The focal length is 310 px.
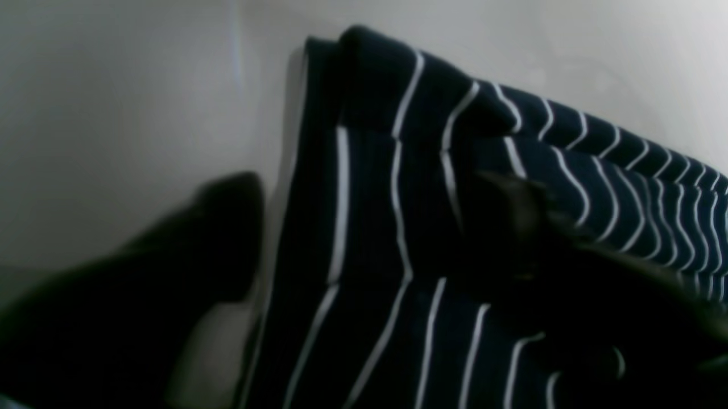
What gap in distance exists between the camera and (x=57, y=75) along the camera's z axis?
9.3 centimetres

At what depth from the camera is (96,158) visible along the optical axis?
96mm

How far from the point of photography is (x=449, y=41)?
139mm

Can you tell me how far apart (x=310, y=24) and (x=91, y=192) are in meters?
0.094

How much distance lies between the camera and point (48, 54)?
93mm

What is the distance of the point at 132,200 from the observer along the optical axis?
0.099 meters

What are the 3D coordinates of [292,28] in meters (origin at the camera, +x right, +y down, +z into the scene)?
(-0.029, -0.067, 0.116)

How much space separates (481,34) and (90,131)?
15.9 centimetres

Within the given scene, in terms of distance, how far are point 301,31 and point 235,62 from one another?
27 millimetres

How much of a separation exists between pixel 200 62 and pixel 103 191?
0.052m

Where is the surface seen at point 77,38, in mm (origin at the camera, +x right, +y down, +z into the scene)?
(-92, -54, 95)

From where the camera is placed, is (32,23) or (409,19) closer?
(32,23)

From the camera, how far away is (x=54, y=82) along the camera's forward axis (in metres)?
0.093

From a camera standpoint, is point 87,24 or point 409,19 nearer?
point 87,24

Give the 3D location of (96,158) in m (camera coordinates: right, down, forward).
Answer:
(-0.086, -0.015, 0.096)

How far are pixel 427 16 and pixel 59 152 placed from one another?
0.145m

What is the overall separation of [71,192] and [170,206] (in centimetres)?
2.8

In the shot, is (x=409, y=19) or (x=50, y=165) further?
(x=409, y=19)

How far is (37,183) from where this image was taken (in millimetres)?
91

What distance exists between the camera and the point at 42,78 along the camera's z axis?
9.2 centimetres

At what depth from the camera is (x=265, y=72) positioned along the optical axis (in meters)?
0.112
